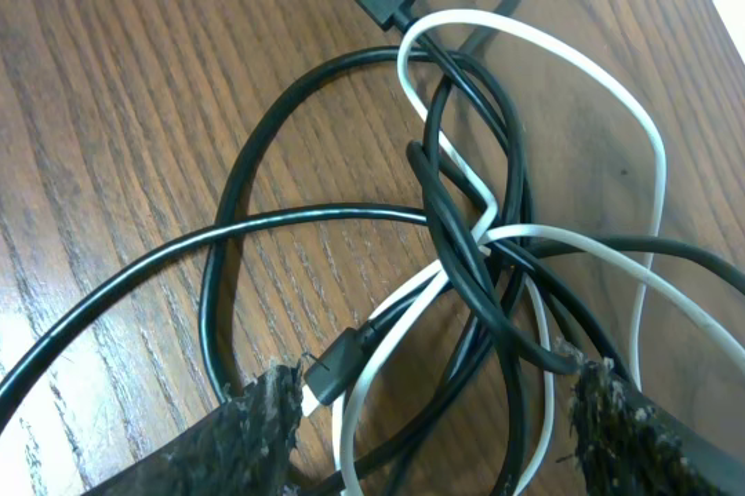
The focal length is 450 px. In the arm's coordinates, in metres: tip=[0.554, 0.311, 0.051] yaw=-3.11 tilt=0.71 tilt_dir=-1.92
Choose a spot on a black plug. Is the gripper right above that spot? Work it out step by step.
Black plug: pixel (337, 365)
Where the gripper would land: (379, 388)
Gap right in the image ~ -0.016 m
Gap up in the image ~ 0.008 m
Image right, in the arm's axes = (cos(yaw), sin(yaw)) = (cos(-3.11), sin(-3.11)) = (-1.000, -0.032)
Image up, in the arm's axes = (-sin(yaw), cos(yaw)) = (0.032, -1.000)
Move = gap right * image right + gap up * image up = -0.016 * (-1.000, -0.032) + 0.008 * (0.032, -1.000) = (0.016, -0.007) m
New position = tip + move = (0.554, 0.311) + (0.016, -0.007) = (0.570, 0.304) m
Distance to move = sqrt(0.016**2 + (-0.007)**2) = 0.017 m
Lined up (within 0.02 m)? 0.017 < 0.02, so yes
